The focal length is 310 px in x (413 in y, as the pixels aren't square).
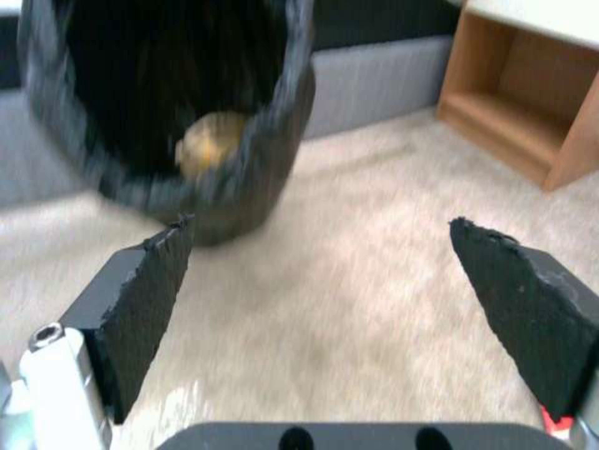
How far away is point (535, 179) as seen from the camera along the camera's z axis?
33.38 inches

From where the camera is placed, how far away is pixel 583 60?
909 mm

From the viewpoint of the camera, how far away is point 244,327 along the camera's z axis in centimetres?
50.2

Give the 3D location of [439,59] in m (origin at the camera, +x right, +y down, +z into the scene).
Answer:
(0.484, -0.437, 1.048)

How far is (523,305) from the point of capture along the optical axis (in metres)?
0.09

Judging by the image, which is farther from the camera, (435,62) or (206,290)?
(435,62)

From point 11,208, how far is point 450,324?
908mm

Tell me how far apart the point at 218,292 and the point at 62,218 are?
38.8cm

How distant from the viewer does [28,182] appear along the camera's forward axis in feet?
2.11

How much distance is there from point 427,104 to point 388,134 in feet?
0.81

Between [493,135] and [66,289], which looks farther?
[493,135]

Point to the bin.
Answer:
(187, 94)

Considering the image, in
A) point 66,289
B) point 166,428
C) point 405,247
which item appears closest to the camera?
point 166,428

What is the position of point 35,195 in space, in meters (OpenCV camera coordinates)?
(-0.581, -0.053, 0.661)

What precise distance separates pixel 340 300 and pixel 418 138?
0.62 metres

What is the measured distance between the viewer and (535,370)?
8.4 centimetres

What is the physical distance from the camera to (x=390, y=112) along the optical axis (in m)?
1.04

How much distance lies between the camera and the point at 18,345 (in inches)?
18.08
